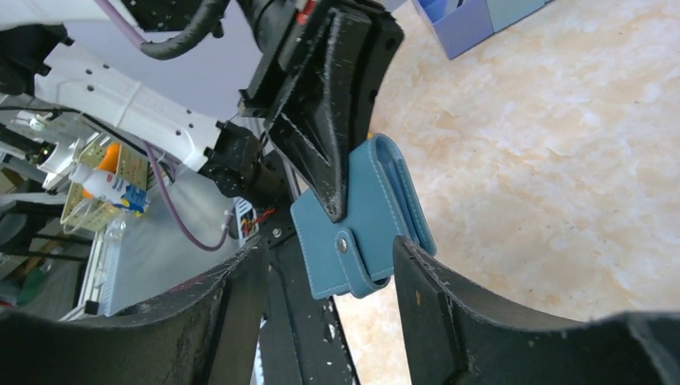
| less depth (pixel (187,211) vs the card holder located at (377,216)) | card holder located at (377,216) |
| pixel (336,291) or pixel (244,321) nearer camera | pixel (244,321) |
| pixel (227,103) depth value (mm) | 785 |
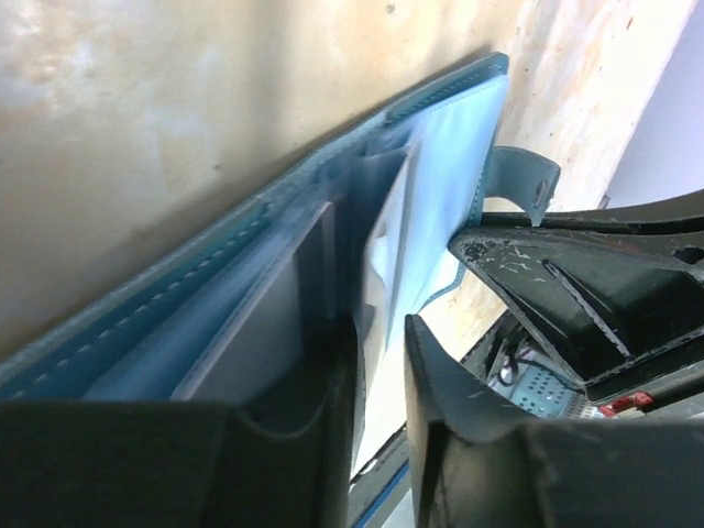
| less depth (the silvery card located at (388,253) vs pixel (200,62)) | pixel (200,62) |
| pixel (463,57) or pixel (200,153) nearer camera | pixel (200,153) |
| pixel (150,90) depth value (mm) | 68 |
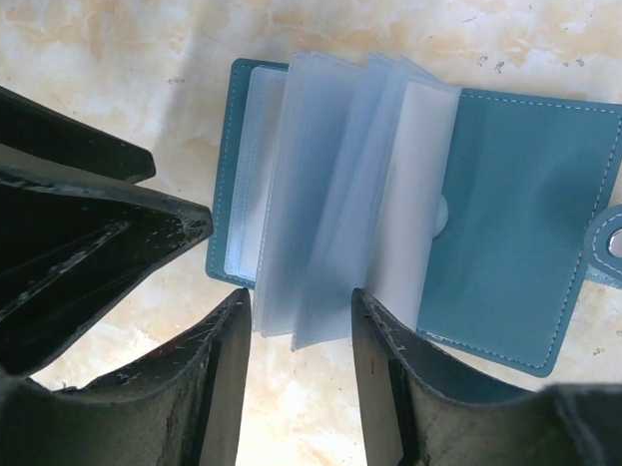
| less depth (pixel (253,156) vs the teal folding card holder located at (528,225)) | teal folding card holder located at (528,225) |
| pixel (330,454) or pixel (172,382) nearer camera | pixel (172,382) |
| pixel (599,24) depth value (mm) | 158 |
